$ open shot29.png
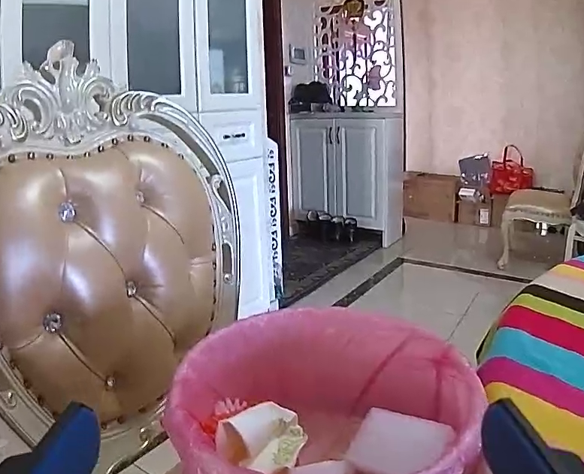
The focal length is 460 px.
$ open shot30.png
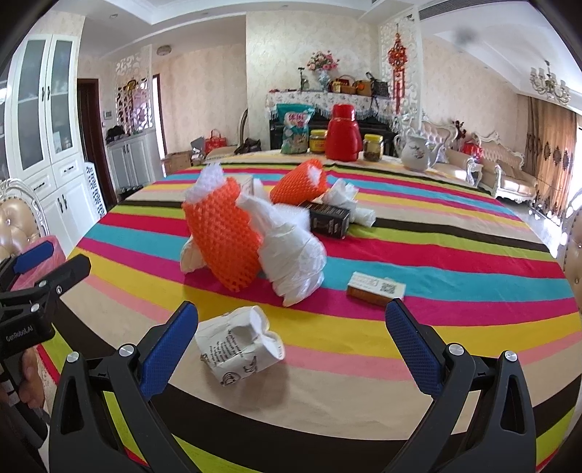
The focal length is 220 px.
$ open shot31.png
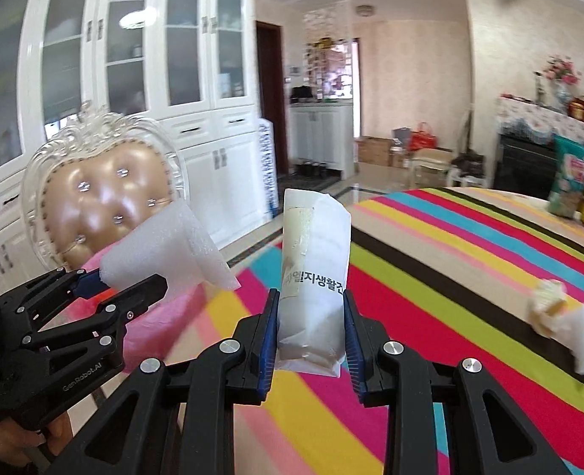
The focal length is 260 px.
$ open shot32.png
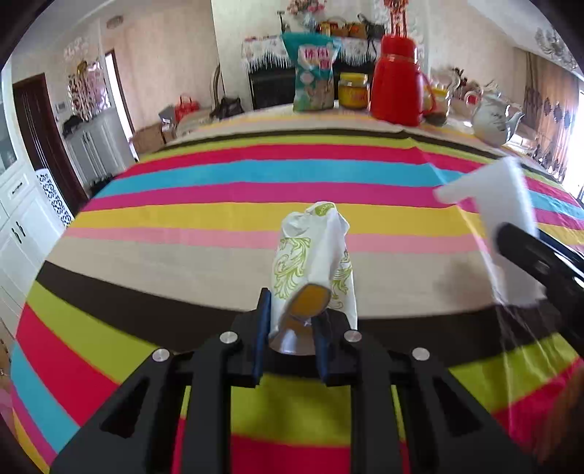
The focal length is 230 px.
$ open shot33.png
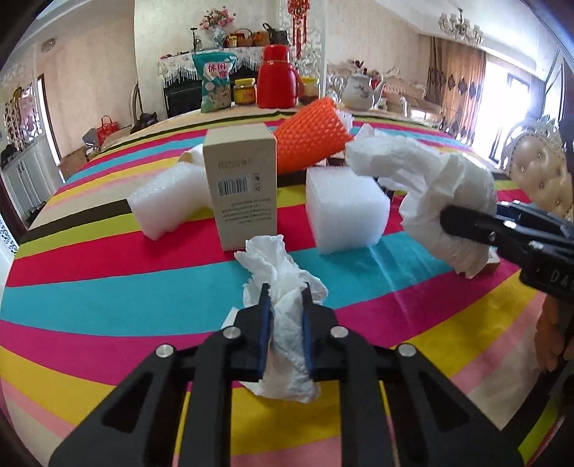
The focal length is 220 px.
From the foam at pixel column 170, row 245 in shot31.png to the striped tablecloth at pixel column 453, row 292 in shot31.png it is thirty-five centimetres.
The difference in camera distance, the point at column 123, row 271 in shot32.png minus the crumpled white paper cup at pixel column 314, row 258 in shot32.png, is eight centimetres.
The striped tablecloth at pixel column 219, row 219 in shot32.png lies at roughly twenty-three centimetres from the camera.
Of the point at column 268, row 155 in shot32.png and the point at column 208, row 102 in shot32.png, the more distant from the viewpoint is the point at column 208, row 102 in shot32.png.
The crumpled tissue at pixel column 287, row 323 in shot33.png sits ten centimetres from the camera.
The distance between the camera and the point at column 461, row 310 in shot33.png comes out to fourteen centimetres.
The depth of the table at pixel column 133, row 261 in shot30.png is thirty-one centimetres.
